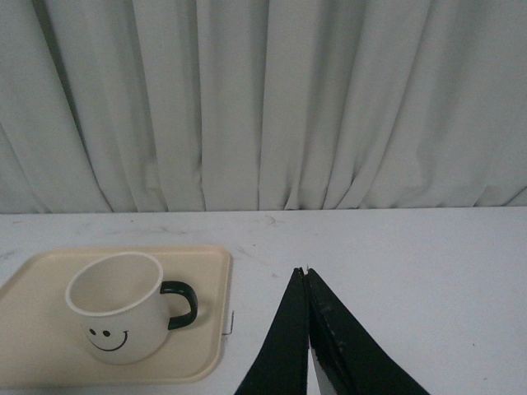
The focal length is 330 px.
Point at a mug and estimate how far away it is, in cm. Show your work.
Position in the image: (118, 299)
Opposite edges: (109, 256), (156, 349)
Span in pixels = sqrt((156 - 109)^2 + (349 - 256)^2) = 104 px
Real span: about 11.3 cm
Distance from the camera = focal length * real span / span in pixels = 330 * 11.3 / 104 = 35.9 cm
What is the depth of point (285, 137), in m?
0.51
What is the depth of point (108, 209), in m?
0.61
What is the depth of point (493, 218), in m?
0.59
